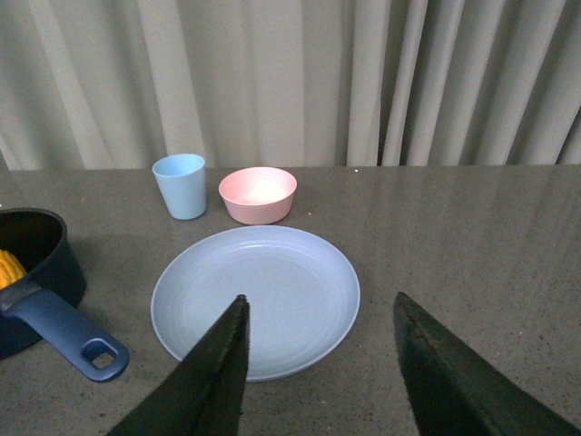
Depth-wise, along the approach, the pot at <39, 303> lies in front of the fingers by 14.9 centimetres.
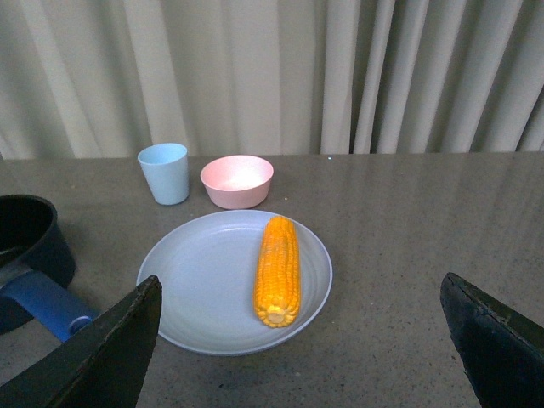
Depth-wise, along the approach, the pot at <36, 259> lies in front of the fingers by 20.6 centimetres.
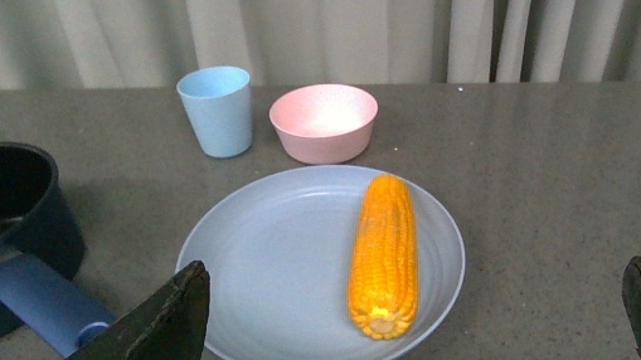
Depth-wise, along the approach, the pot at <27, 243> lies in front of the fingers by 20.4 centimetres.
